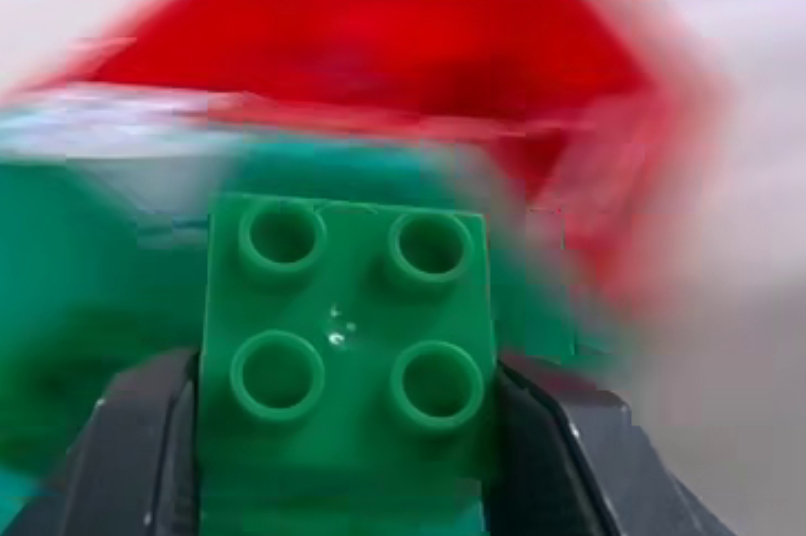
From where the picture was taken, the square green block at 350,329 is about 9.6 cm away.
The width across the square green block at 350,329 works out to 3.2 cm.
